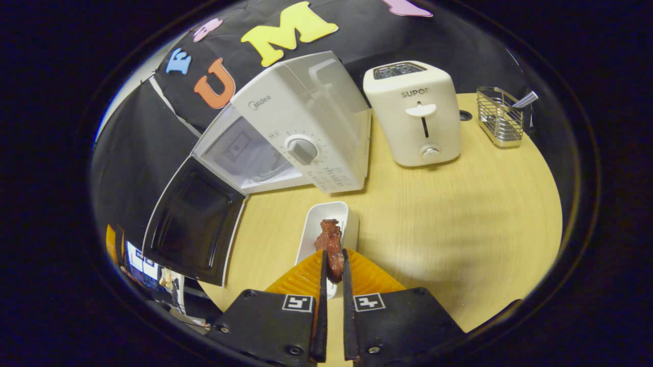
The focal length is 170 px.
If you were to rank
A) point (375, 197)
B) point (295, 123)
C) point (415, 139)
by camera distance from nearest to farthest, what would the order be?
point (295, 123)
point (415, 139)
point (375, 197)

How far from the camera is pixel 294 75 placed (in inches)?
5.37

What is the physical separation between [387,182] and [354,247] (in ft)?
0.449

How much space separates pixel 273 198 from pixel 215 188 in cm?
19.0

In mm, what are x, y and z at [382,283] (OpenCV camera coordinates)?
(34, 68, 81)

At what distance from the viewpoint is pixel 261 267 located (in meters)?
0.292

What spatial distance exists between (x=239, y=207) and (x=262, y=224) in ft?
0.445

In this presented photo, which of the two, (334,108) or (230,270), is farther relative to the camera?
(230,270)

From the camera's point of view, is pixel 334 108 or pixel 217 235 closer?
pixel 334 108

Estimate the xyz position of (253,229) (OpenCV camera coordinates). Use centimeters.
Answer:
(-19.3, 12.3, 38.2)

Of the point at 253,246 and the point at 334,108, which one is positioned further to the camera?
the point at 253,246

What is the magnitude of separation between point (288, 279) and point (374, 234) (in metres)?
0.170

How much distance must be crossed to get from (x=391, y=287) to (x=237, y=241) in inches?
17.18

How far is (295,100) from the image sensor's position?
0.476 ft

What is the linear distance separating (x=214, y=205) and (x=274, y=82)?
1.364ft

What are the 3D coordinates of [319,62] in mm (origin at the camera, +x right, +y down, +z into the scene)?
(-14, -221, 186)

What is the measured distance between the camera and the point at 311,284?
0.275 ft

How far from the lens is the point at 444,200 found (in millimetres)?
202

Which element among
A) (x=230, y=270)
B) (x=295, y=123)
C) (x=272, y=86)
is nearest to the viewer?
(x=272, y=86)

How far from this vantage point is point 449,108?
0.499 ft

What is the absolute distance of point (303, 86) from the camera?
148 mm

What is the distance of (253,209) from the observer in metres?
0.434

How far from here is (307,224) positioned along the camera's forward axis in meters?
0.237
